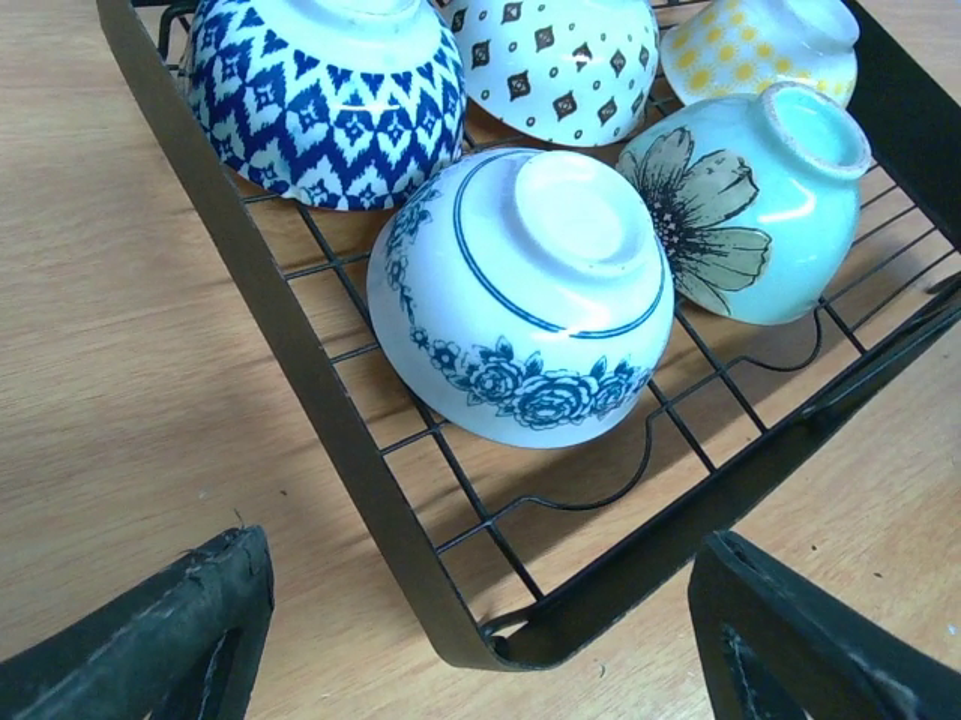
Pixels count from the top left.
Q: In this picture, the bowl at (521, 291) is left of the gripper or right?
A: In this image, the bowl at (521, 291) sits on the gripper's right.
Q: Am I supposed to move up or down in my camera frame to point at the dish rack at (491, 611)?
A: To point straight at the dish rack at (491, 611), the robot's hand shifts in its camera picture down.
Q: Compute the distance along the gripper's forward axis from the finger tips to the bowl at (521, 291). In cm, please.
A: The fingertips would draw level with the bowl at (521, 291) after a forward move of 9.3 centimetres.
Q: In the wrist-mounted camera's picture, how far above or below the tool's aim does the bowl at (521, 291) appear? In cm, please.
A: From the hand camera's perspective, the bowl at (521, 291) is offset from the gripper centerline by 1.4 centimetres up.
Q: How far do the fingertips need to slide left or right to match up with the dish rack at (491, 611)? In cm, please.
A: The off-center distance of the dish rack at (491, 611) from the gripper centerline is 0.4 centimetres right.
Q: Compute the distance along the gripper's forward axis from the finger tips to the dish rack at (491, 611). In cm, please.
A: The along-axis distance from the fingertips to the dish rack at (491, 611) works out to 7.2 centimetres.
